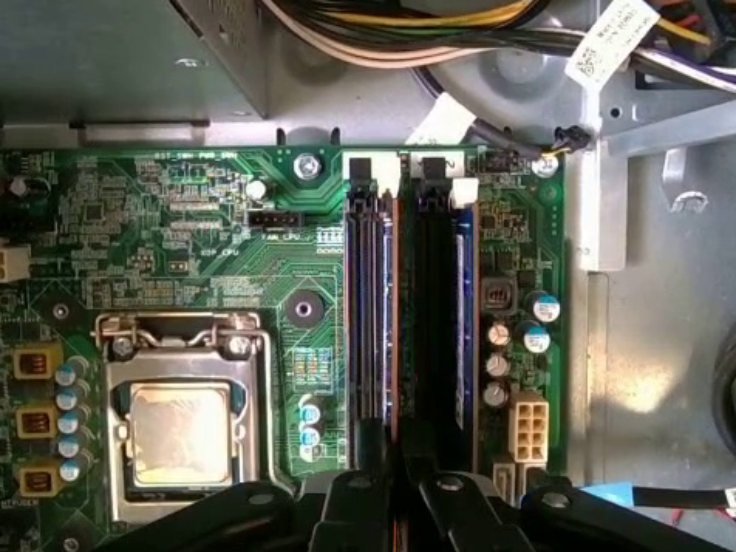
Query: If I'm looking through this camera, how far away is the surface at [374, 288] (centimetres)? Number only.
Result: 16.6
Query: Please identify which of the surface at [438, 20] and the surface at [636, 6] is nearest the camera.
Result: surface at [636, 6]
Query: How much distance separates the camera from the surface at [286, 421] (centimetres)? Number only.
Result: 19.1
Query: Can you tell how far the surface at [172, 334] is from the camera (centimetres)? Number only.
Result: 18.5
Query: distance from camera to the surface at [439, 102] (centimetres)? Number only.
Result: 18.5
Query: How far does the surface at [194, 200] lie from the point of view of this shot (centimetres)? Number only.
Result: 18.3
Query: How far are the surface at [194, 200] and the surface at [172, 334] from each other (centimetres)? Number only.
Result: 4.2
